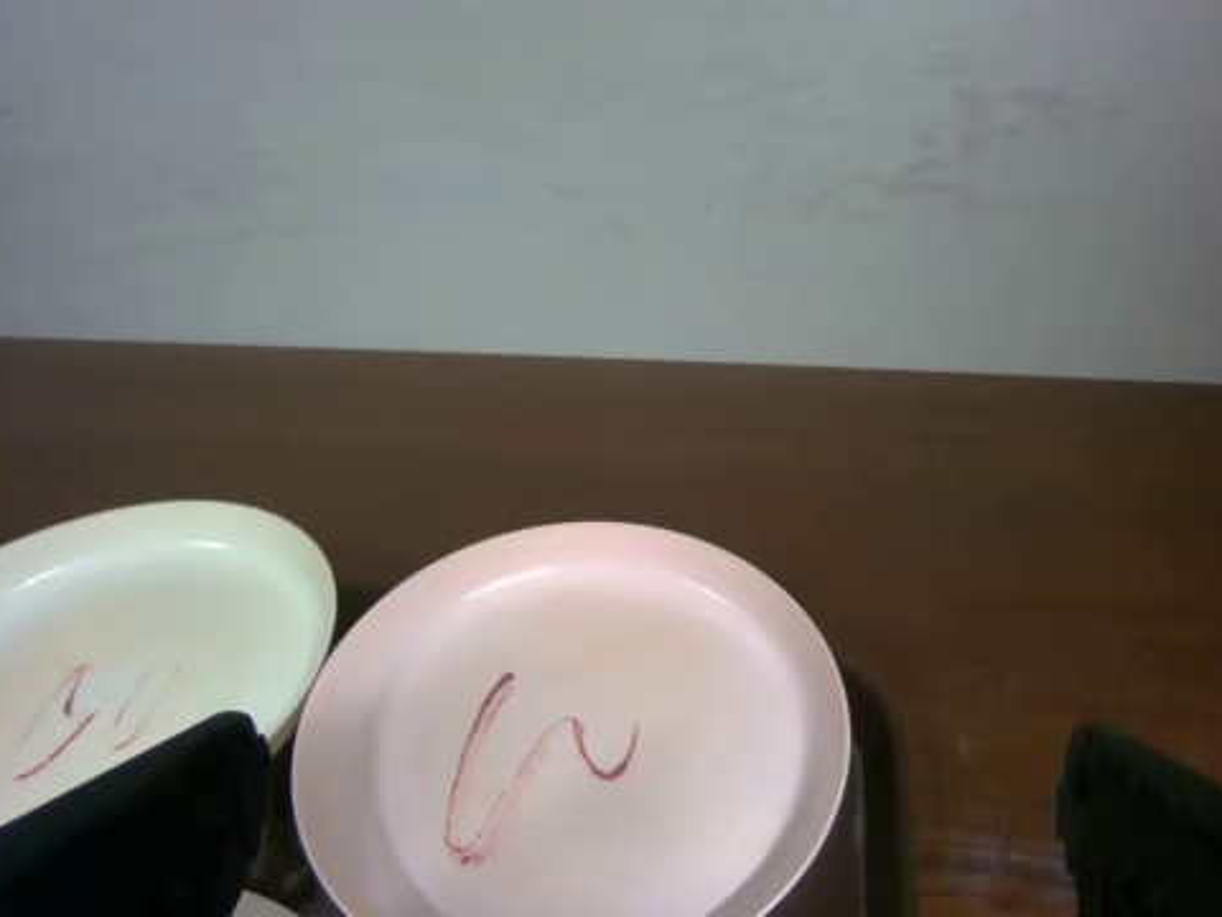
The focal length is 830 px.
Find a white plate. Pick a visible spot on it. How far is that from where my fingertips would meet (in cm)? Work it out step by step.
Where the fingertips would meet: pixel (655, 758), depth ≈ 9.5 cm
White plate: pixel (576, 727), depth ≈ 29.2 cm
Ahead = object depth − fingertip depth = 29.2 − 9.5 = 19.7 cm
Right of the fingertips ≈ -2.8 cm
Down from the fingertips ≈ 6.1 cm
Distance = √(ahead² + right² + down²) = √(19.7² + (-2.8)² + 6.1²) = 20.8 cm
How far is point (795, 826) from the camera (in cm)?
25.2
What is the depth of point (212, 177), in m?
0.551
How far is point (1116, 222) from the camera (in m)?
0.503
